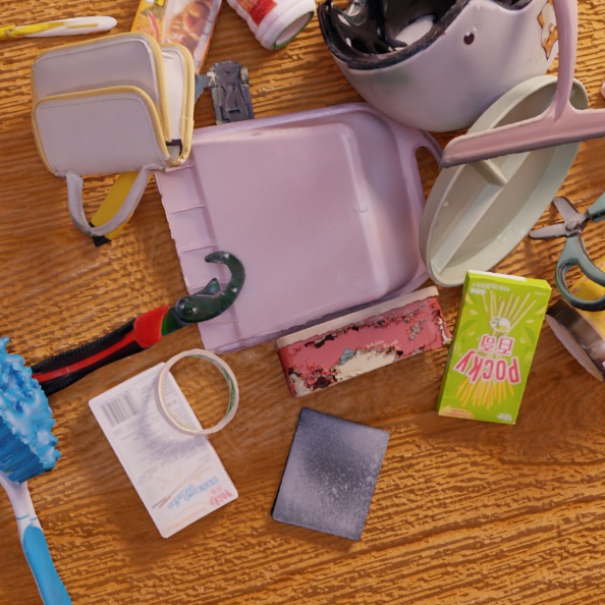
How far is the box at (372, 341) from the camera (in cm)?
93.2
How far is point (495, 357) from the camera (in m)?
0.94
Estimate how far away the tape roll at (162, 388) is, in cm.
92.8
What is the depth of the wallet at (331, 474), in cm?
96.7
